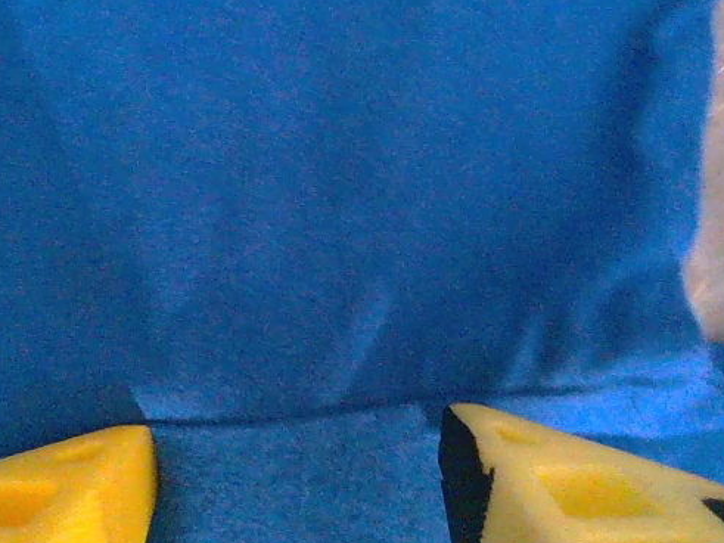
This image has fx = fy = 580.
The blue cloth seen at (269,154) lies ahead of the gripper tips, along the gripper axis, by 0.9 inches.
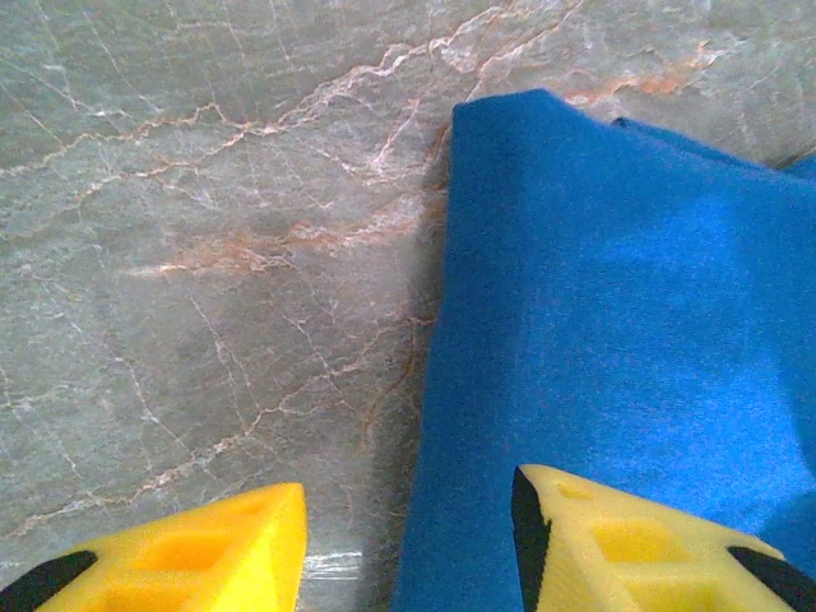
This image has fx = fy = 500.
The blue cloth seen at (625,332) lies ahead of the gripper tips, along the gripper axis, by 2.3 inches.
